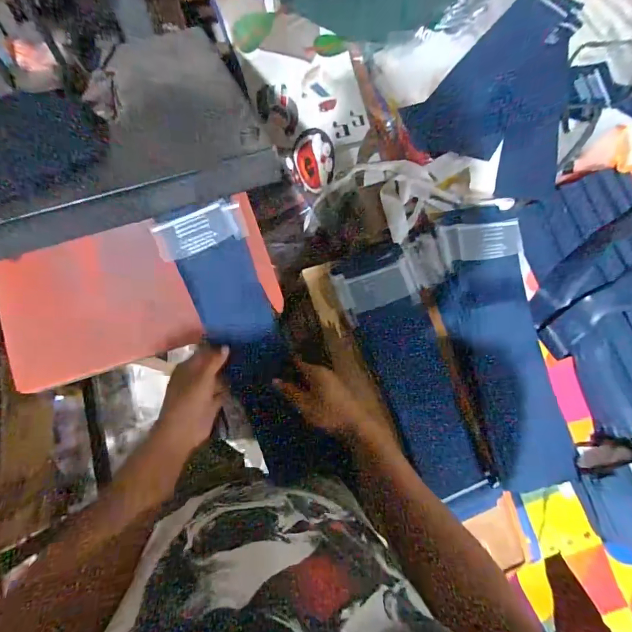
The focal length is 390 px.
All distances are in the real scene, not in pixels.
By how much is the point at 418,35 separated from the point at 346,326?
59.8cm

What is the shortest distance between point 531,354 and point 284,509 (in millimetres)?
546

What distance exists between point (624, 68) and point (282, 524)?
104.8 centimetres

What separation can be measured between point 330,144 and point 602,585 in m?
0.917

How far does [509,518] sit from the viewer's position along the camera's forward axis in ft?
2.162

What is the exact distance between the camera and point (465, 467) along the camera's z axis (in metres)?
0.658

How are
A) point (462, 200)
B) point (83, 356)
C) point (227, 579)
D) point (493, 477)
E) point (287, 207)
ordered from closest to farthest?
point (227, 579)
point (83, 356)
point (493, 477)
point (462, 200)
point (287, 207)

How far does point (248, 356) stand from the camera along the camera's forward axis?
0.555 m

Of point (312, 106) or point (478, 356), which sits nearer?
point (478, 356)

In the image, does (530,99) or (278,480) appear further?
(530,99)

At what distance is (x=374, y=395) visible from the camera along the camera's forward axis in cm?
69.4

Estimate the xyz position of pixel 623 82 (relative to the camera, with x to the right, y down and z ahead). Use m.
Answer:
(0.614, -0.466, 0.805)

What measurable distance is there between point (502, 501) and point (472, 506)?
2.20 inches

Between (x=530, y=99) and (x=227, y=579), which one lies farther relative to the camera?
(x=530, y=99)

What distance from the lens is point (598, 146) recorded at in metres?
0.746

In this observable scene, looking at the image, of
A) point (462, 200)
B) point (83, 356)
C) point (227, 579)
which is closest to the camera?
point (227, 579)

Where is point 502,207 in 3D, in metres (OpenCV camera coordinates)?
(0.357, -0.207, 0.758)

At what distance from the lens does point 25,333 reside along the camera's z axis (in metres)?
0.549

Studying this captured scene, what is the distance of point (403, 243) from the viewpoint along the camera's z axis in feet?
2.383

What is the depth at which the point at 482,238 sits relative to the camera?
0.681 meters

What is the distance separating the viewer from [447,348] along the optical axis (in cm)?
71.5

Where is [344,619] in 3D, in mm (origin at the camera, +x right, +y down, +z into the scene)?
(20, 216, 267)

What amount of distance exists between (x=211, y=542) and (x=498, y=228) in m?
0.642
